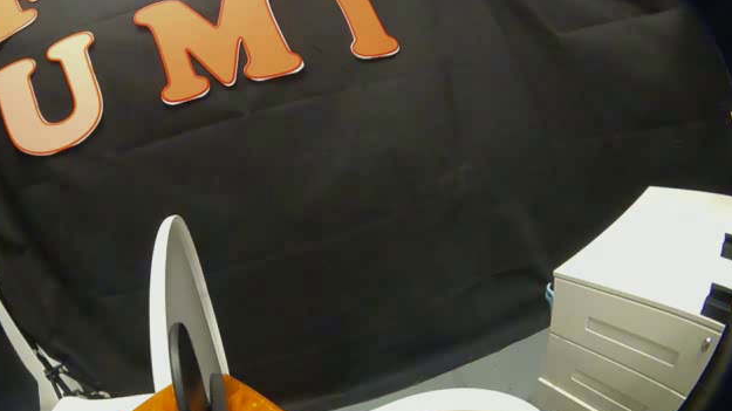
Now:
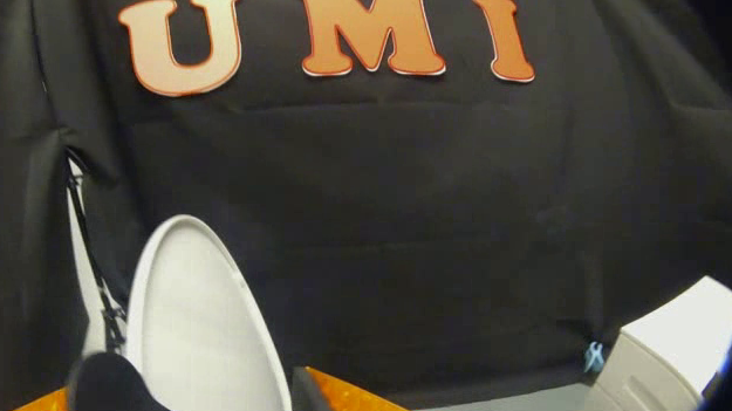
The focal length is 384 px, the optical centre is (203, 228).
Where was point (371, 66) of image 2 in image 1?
[228, 80]
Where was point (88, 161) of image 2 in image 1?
out of view
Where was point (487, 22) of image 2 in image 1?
[340, 6]
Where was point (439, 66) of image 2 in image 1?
[297, 63]
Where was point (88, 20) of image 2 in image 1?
out of view
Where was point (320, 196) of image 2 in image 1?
[211, 219]
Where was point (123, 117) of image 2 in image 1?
[12, 184]
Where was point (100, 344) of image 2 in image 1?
[52, 400]
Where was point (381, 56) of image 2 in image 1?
[236, 68]
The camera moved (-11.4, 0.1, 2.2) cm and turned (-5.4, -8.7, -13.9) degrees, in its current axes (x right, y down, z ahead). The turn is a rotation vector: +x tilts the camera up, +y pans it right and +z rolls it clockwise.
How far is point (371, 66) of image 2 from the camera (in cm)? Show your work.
Match in image 1: (228, 80)
Lens distortion: too large to triangulate
Depth by eye ≈ 81.1 cm
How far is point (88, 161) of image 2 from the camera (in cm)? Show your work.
Match in image 1: out of view, so can't triangulate
Depth by eye ≈ 107.6 cm
